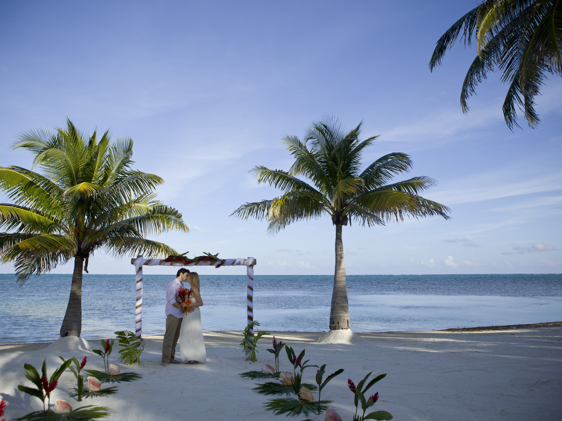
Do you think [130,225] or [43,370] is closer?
[43,370]

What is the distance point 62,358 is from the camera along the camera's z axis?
14.0ft

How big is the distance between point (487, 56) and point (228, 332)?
1220 centimetres

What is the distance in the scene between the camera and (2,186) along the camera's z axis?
29.2ft

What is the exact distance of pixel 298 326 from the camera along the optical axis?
56.0ft

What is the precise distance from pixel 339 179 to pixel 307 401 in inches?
311

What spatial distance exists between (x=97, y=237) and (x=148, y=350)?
135 inches

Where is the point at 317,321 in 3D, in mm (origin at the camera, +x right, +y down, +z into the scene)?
(1967, 5971, 18804)

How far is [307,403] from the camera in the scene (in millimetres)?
4398

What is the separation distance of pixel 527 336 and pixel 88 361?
12.1 metres

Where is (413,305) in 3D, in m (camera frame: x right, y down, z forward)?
(10.28, 7.40, 27.25)

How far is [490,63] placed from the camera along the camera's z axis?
9.43m

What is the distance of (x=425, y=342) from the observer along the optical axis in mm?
10268

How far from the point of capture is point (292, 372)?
6.44 metres

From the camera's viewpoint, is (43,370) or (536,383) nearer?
(43,370)

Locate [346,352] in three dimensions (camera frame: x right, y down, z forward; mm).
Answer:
(1674, 3604, 8887)

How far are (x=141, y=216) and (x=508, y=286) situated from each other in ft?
197

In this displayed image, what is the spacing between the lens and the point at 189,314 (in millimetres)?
7060

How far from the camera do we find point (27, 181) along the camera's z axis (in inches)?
357

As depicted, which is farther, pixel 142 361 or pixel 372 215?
pixel 372 215

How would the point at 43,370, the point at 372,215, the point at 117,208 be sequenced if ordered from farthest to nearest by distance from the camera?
the point at 372,215
the point at 117,208
the point at 43,370

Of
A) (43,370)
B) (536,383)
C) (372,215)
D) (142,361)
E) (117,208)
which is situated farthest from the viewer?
(372,215)

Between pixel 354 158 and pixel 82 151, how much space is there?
8.24 meters
